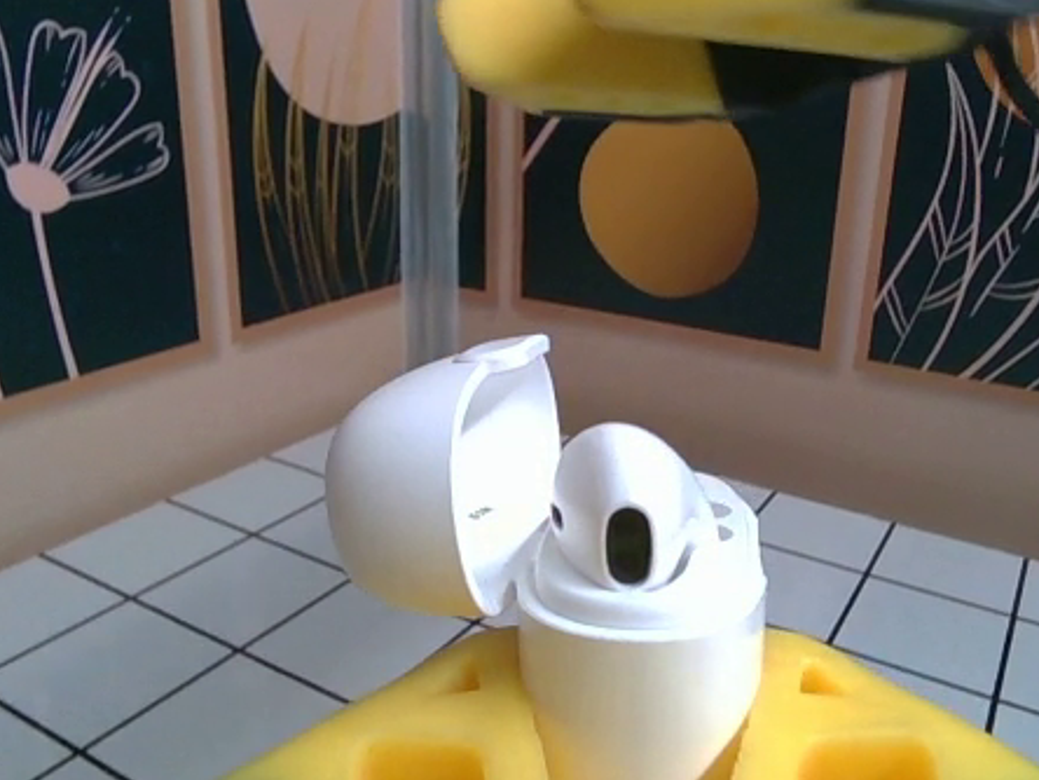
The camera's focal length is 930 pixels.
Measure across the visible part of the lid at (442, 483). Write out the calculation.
Real size ≈ 2.2 cm
Edges: (442, 359), (442, 614)
Size in the image = 614 - 359 = 255 px
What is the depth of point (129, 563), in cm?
63.0
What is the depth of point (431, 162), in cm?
92.6
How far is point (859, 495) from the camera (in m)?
0.82
